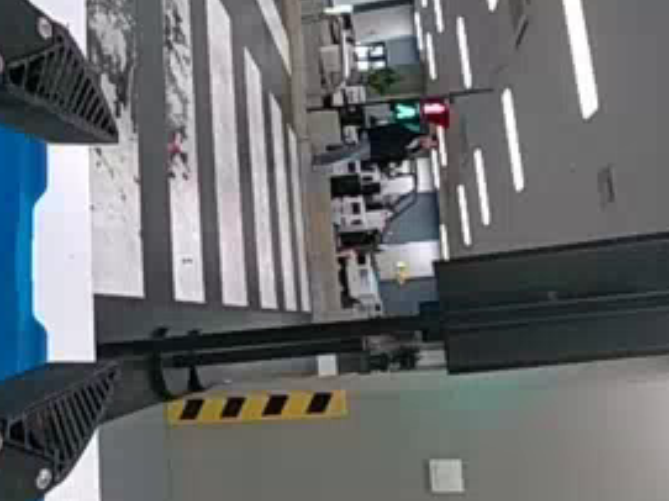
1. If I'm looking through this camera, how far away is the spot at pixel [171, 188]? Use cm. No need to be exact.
263cm
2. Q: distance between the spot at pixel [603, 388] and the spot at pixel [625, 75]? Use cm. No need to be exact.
249cm
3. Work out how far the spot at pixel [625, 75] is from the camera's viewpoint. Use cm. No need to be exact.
370cm
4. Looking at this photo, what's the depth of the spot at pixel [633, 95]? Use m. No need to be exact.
3.63m
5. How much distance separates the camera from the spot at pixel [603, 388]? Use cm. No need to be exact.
215cm
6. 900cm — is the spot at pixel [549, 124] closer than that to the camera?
yes
